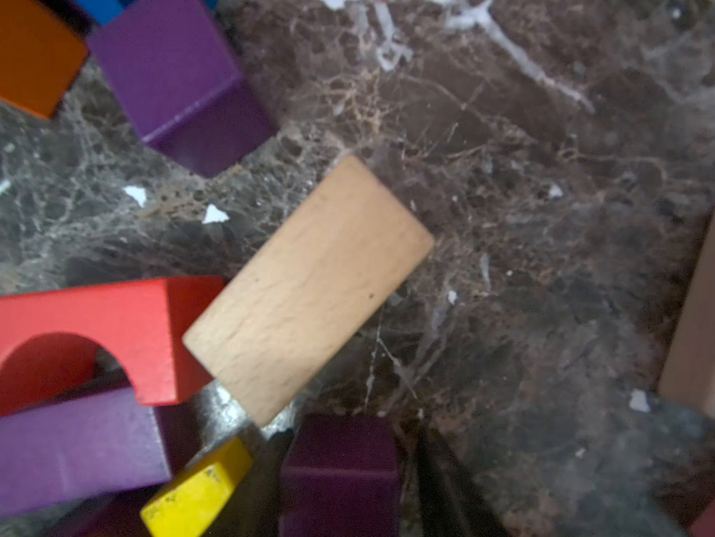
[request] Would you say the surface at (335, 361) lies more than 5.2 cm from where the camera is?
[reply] Yes
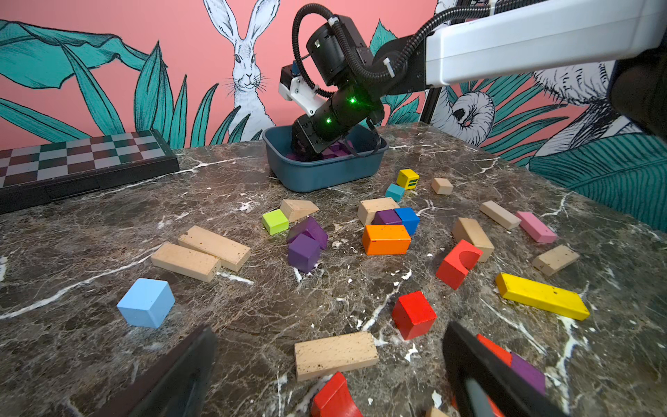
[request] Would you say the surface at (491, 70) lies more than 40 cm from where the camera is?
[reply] No
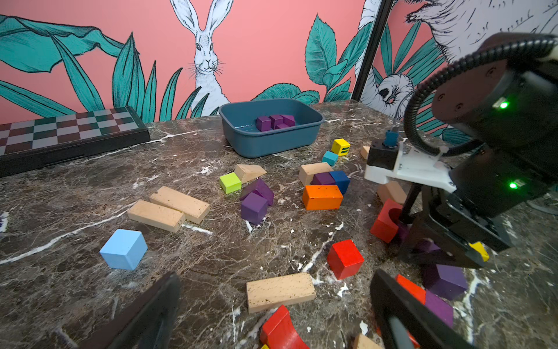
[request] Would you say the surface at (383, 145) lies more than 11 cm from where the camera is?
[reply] Yes
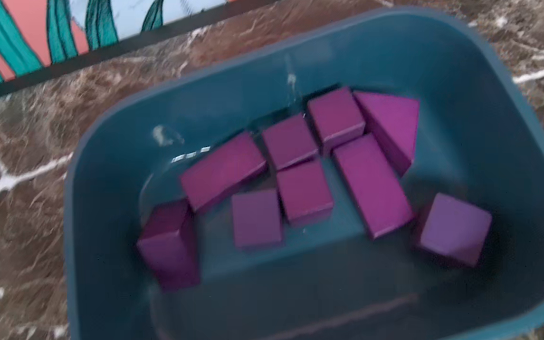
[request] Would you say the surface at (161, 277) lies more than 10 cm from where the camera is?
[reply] Yes
